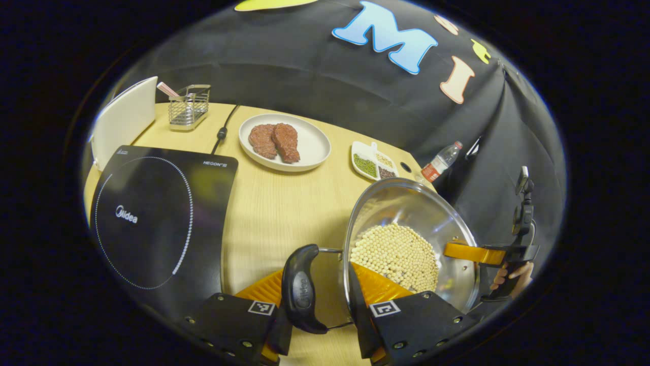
**For this image, determine the depth of the black handle at pixel [299, 290].**
about 7.9 centimetres

**what depth is the spot at pixel [363, 245] at**
about 19.6 centimetres

**Who is nearer to the camera, the spot at pixel [381, 73] or the spot at pixel [398, 292]?**
the spot at pixel [398, 292]

**Which is at a greater distance from the camera, the spot at pixel [287, 270] or the spot at pixel [378, 214]?**
the spot at pixel [378, 214]

**please estimate depth for the spot at pixel [387, 216]**
about 24.0 centimetres

**Say the depth of the spot at pixel [364, 302].**
about 7.0 centimetres

**If you stretched a string from the spot at pixel [387, 216] straight to the black handle at pixel [299, 290], how long would it be?**
about 19.8 centimetres

**How long would a straight line from the spot at pixel [364, 302] to the spot at pixel [363, 245] be?**
about 12.8 centimetres

